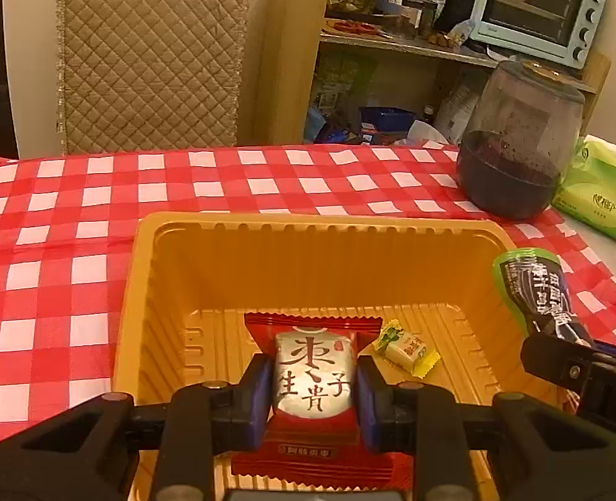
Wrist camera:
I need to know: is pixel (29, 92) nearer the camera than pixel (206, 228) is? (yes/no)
no
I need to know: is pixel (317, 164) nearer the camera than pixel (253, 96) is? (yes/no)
yes
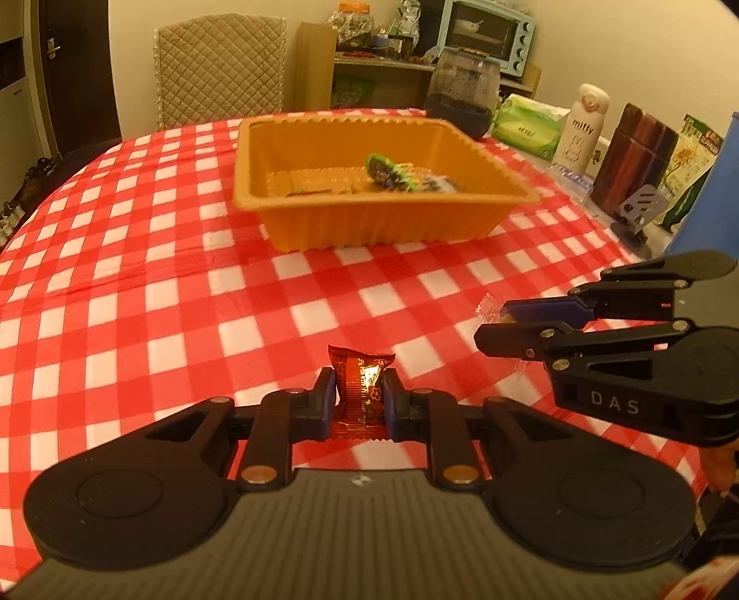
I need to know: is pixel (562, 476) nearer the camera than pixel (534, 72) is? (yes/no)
yes
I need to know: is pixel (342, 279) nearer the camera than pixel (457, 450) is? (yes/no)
no
